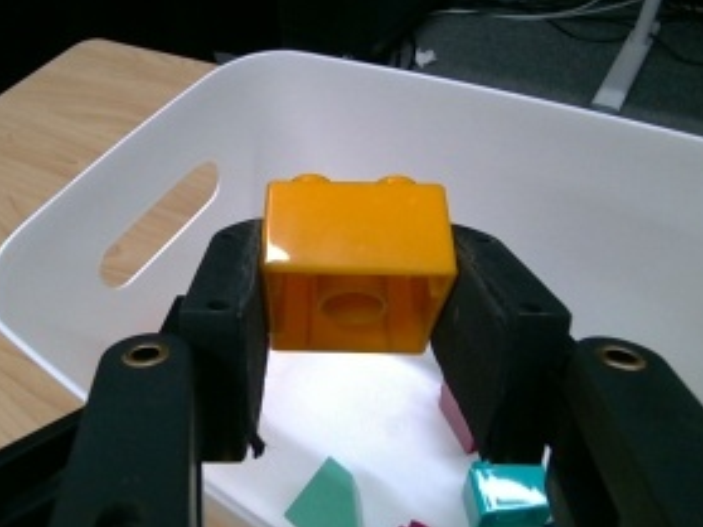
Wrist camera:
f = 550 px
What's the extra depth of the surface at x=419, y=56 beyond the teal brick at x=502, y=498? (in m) Roughly 1.571 m.
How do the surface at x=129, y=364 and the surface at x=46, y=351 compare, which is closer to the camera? The surface at x=129, y=364.
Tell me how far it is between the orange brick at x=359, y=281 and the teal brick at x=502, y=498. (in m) Roughly 0.187 m.
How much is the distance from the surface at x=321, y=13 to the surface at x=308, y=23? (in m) Roughly 0.053 m.
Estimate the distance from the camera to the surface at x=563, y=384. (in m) Roughly 0.075 m.
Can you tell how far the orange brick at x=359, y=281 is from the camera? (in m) Roughly 0.091 m.
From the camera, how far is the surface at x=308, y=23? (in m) Roughly 1.369 m.
